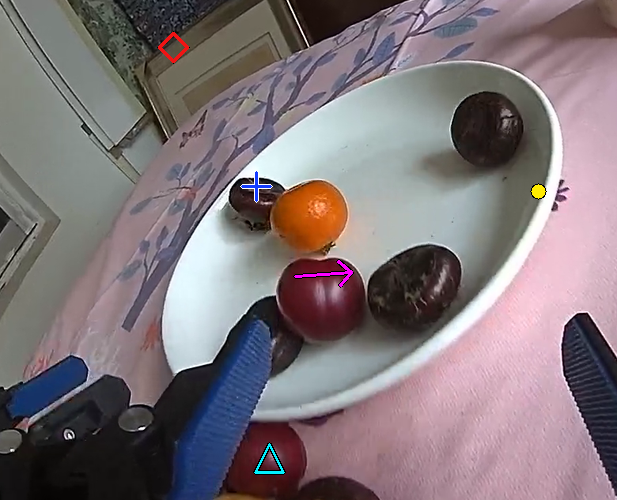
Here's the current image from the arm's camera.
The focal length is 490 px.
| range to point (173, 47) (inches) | 54.0 |
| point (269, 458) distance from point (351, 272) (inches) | 3.6 |
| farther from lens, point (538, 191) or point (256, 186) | point (256, 186) |
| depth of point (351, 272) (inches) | 8.7 |
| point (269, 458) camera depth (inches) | 7.4 |
